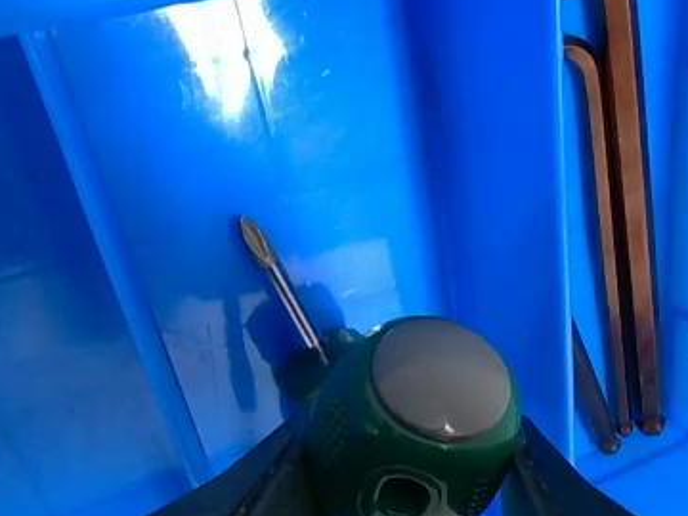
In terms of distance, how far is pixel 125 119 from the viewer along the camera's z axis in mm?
169

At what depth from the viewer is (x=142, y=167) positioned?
0.173 m

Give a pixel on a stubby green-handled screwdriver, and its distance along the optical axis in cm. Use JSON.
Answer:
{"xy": [425, 383], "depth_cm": 12.0}

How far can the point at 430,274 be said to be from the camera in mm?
207

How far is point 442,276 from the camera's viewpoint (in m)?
0.208

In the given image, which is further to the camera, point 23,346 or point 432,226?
point 432,226

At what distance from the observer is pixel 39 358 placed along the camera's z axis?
0.182 metres

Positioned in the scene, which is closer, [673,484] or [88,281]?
[88,281]

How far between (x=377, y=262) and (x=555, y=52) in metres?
0.080

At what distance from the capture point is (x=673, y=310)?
0.243m

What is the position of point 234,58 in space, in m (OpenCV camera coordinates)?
(-0.023, -0.042, 0.172)

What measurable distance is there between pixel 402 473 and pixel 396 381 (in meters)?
0.015

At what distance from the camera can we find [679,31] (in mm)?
206

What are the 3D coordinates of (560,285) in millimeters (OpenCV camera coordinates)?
(47, 6, 159)

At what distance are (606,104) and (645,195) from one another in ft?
0.098

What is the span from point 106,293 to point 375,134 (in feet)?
0.242

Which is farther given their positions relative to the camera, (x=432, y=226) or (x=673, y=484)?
(x=673, y=484)

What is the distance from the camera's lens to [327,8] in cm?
17.4
